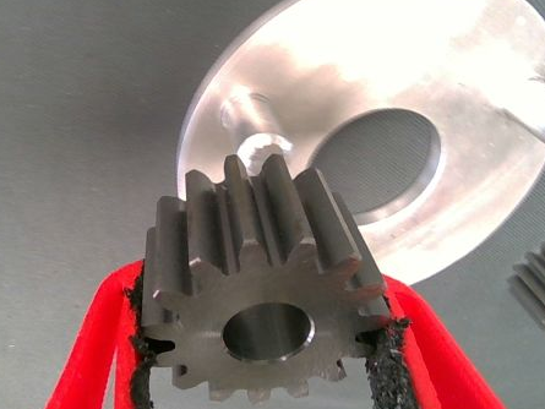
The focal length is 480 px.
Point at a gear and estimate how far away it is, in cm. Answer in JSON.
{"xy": [265, 285], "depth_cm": 7.3}
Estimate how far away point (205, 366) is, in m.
0.082
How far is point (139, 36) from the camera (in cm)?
13.4
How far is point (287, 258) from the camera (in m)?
0.070
